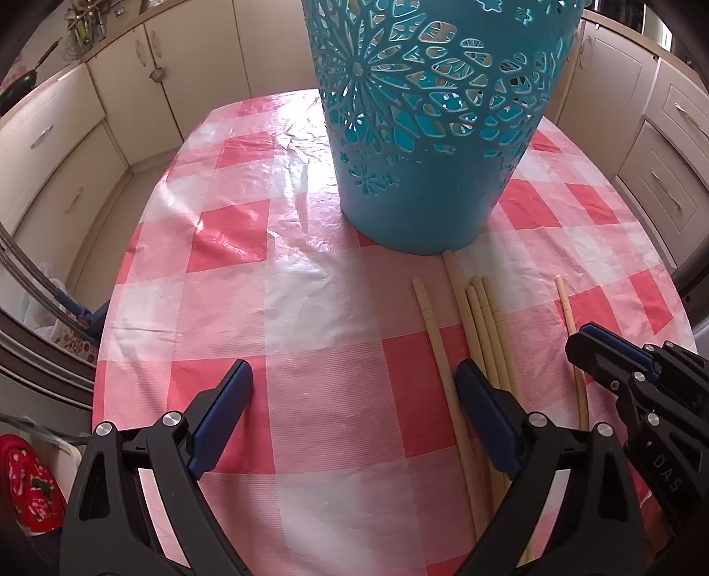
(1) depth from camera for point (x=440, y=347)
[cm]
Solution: Around 13 cm.
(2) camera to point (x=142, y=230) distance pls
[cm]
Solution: Roughly 18 cm from the viewpoint.
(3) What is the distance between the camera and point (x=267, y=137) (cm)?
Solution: Somewhere near 25 cm.
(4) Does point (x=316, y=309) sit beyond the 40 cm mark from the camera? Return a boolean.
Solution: False
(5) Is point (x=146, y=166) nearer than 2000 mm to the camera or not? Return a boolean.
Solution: True
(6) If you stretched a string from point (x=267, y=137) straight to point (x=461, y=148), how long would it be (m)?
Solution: Around 0.23 m, point to point.
